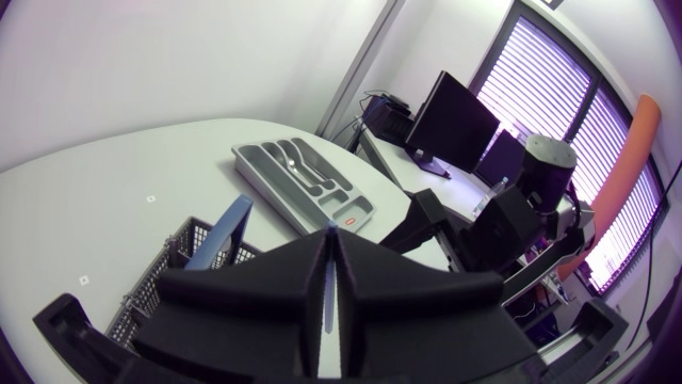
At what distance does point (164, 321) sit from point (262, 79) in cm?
93.9

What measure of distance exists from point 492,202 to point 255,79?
870mm

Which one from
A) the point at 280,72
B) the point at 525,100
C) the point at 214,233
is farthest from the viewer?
the point at 525,100

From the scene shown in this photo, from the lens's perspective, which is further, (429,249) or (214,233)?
(429,249)

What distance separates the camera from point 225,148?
657 mm

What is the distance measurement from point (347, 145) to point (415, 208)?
4.761ft

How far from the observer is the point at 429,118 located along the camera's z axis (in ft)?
3.908

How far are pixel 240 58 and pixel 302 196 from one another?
0.508 metres

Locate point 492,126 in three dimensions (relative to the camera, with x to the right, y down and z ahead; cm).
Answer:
(108.3, -31.9, 133.6)

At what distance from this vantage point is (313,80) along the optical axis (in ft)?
3.717

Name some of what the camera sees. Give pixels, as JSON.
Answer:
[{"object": "whole drawer organizer", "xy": [304, 182]}]

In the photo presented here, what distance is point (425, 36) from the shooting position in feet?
5.967

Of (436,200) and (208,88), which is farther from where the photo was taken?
(208,88)

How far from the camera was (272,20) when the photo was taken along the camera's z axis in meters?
0.685

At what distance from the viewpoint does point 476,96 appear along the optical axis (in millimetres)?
1844

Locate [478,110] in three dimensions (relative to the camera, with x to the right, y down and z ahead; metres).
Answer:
(0.899, -0.387, 1.236)

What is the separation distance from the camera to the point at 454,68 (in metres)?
1.799

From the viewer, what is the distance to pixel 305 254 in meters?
0.068
